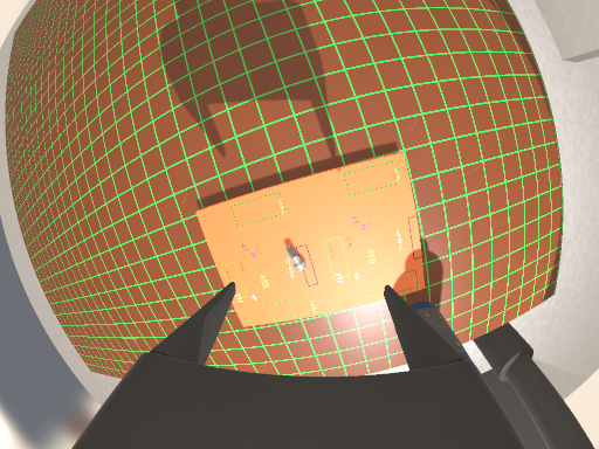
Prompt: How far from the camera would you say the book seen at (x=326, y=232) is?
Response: Somewhere near 25.2 cm.

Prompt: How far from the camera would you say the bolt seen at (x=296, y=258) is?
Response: Somewhere near 25.3 cm.

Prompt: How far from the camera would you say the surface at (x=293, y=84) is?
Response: Somewhere near 23.2 cm.

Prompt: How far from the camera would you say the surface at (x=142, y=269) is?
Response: Somewhere near 31.1 cm.

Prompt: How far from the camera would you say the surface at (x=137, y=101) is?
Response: Somewhere near 24.9 cm.

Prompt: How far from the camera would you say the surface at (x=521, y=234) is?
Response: Somewhere near 24.2 cm.

